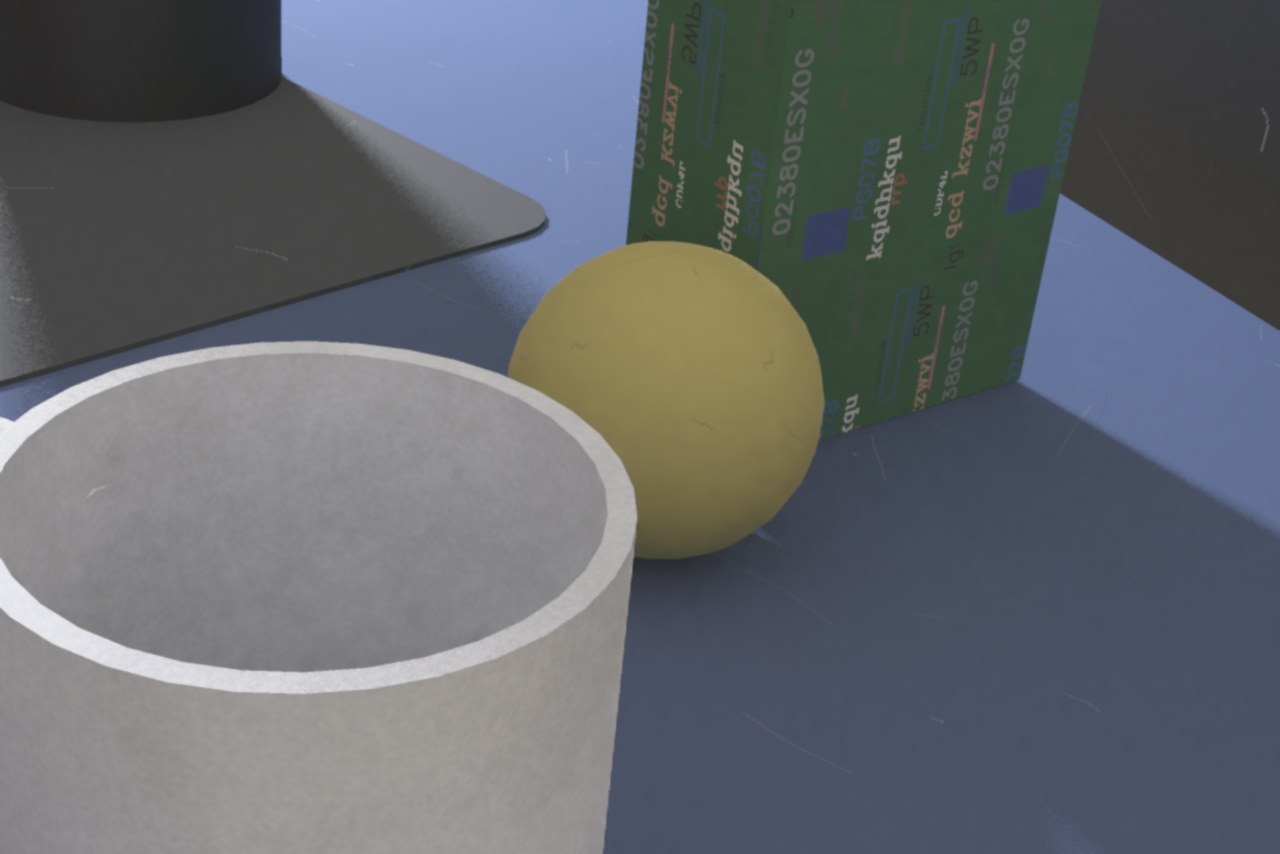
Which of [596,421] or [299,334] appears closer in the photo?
[596,421]

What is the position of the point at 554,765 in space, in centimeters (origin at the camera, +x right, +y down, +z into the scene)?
(-0.8, 3.3, 17.3)

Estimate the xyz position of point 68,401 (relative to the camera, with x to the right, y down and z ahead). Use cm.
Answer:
(-6.2, -0.3, 19.3)

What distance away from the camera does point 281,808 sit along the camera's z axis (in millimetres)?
158

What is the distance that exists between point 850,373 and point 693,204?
0.163 feet

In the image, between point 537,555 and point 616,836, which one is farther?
point 616,836

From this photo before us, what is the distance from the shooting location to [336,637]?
227 mm

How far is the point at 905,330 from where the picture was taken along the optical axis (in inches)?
14.60

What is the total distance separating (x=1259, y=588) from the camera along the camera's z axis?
1.103 feet

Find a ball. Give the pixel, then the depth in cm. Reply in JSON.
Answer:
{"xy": [682, 386], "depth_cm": 29.2}

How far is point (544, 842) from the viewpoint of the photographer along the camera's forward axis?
0.582 feet

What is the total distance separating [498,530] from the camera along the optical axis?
21.2 cm

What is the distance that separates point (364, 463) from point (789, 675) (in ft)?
0.36

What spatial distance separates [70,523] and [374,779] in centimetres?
5.9

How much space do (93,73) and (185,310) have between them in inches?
4.88

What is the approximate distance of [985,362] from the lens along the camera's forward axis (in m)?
0.39

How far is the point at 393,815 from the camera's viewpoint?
0.16 metres

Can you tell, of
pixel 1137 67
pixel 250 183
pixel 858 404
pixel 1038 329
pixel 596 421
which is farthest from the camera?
pixel 1137 67
